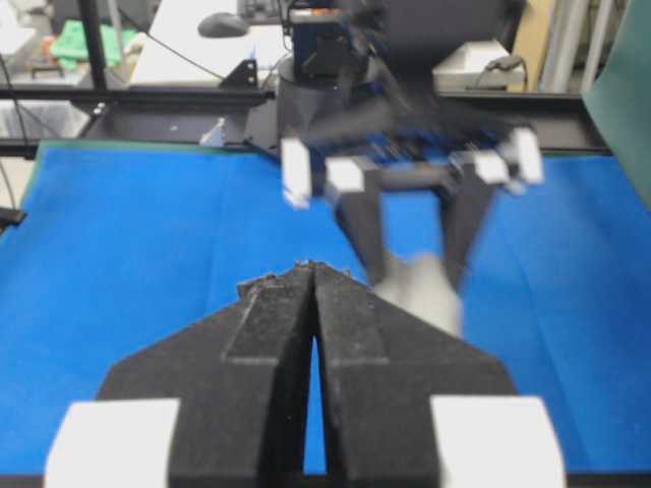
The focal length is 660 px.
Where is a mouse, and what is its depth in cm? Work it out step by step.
Pixel: (222, 24)
Edge pixels: (199, 24), (247, 24)
Span in pixels = 247 - 199 = 48 px
Physical span ≈ 9.1 cm
Distance = focal length · physical span / span in pixels = 660 · 9.1 / 48 = 125.1 cm
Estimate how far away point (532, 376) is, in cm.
51.0
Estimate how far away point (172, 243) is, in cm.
63.8
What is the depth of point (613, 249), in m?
0.648
